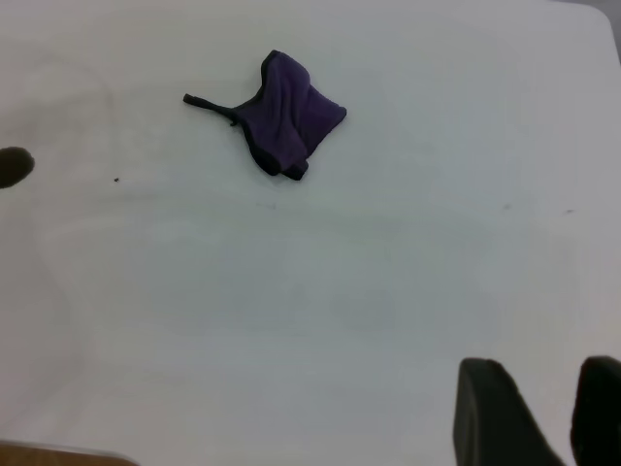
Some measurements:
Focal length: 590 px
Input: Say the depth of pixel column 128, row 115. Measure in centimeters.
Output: ~60.1 centimeters
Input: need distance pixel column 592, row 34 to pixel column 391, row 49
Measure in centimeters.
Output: ~23.7 centimeters
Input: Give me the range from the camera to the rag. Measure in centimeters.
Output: ~58.3 centimeters
